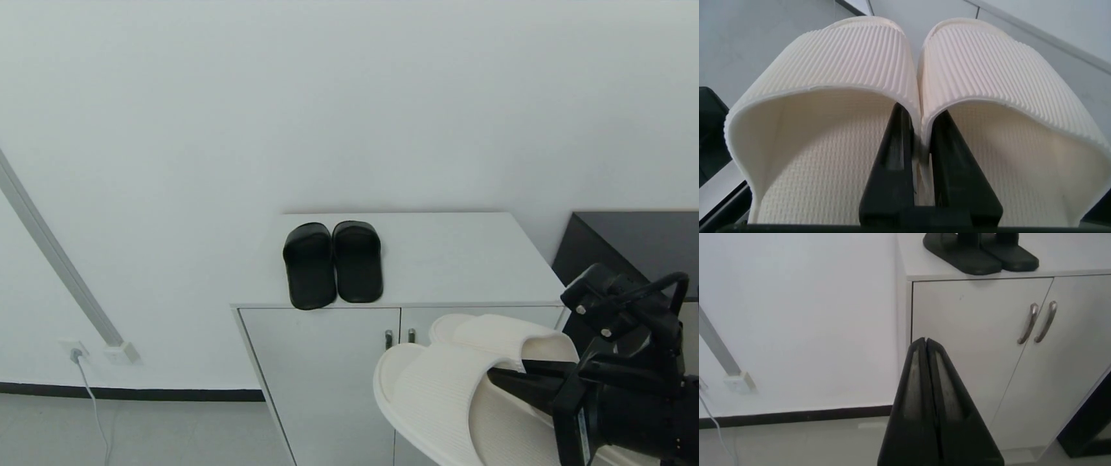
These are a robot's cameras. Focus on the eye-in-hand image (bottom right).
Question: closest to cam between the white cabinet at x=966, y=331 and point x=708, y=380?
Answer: The white cabinet at x=966, y=331

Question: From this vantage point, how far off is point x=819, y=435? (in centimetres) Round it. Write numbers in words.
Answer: Eighty-six centimetres

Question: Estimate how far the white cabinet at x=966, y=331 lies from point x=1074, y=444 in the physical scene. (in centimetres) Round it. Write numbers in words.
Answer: Seventy-two centimetres

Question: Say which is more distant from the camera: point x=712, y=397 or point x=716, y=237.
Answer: Point x=712, y=397

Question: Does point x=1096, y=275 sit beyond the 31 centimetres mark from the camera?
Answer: Yep

